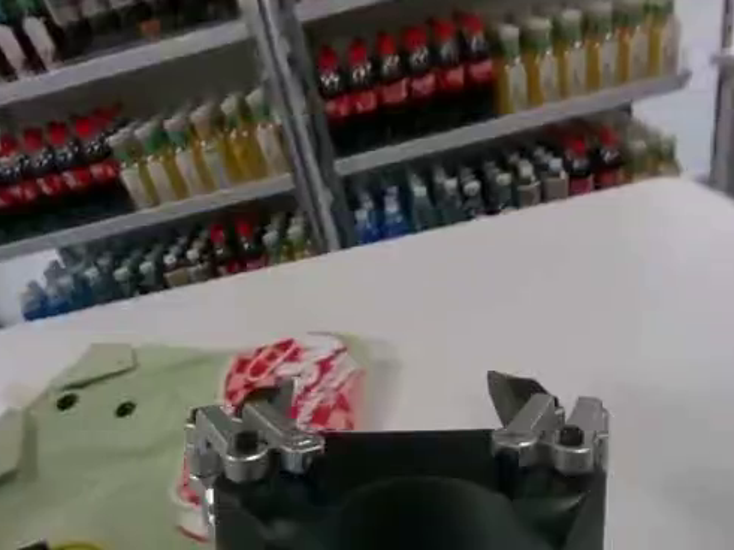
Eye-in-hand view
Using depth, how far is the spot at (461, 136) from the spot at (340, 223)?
37.5 centimetres.
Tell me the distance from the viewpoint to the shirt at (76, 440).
37.8 centimetres.
